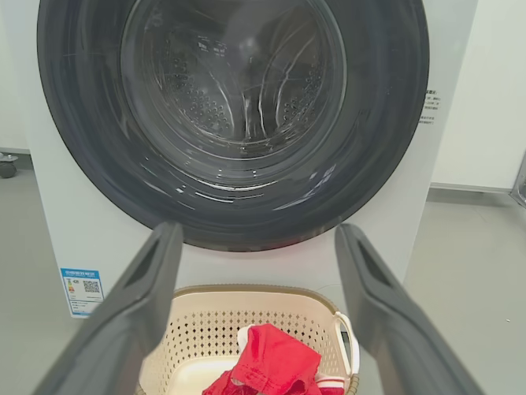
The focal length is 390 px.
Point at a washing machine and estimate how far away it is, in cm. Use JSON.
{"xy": [238, 25], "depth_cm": 49.8}
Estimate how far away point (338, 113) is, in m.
0.499
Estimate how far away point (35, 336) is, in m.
0.597
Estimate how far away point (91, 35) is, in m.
0.466
